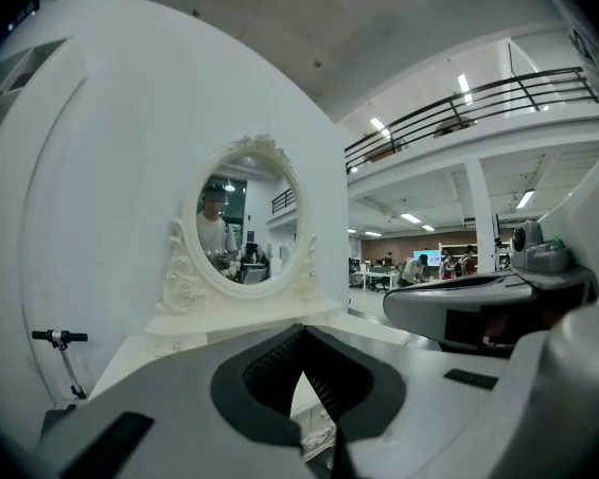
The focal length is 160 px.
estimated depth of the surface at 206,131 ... 0.563 m
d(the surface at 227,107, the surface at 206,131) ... 0.190 m
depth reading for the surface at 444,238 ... 4.220 m
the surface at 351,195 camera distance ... 3.335 m
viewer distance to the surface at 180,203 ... 0.506 m
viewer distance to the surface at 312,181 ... 0.862 m
